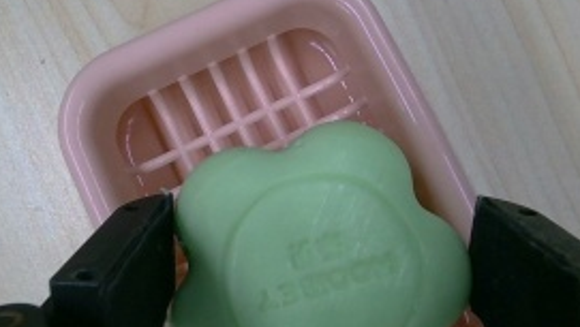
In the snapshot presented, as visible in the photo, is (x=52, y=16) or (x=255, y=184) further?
(x=52, y=16)

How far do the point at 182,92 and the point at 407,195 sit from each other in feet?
0.22

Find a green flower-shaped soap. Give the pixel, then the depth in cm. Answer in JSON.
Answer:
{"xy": [319, 287], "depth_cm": 8.9}

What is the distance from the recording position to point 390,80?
0.12 meters

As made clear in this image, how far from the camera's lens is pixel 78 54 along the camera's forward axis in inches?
5.80

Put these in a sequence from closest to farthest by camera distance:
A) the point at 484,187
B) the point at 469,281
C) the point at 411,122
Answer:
the point at 469,281
the point at 411,122
the point at 484,187

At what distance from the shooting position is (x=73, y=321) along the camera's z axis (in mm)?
60

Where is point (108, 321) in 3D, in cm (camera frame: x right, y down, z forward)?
(-2.4, 2.1, 6.0)

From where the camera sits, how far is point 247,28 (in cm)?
11.8

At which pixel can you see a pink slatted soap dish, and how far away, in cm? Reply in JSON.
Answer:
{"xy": [146, 84], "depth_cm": 11.6}

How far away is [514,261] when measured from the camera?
0.258ft

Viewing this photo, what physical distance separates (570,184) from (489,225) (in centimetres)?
8.3

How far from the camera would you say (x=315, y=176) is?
0.09 m

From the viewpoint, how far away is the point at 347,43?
4.72 inches

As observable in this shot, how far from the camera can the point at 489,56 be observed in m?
0.15

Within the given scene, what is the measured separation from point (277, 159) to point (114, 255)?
1.54 inches

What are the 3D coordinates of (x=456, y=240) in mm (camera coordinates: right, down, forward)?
(30, 14, 84)

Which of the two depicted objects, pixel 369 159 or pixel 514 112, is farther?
pixel 514 112

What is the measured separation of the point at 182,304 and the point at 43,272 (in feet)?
0.27
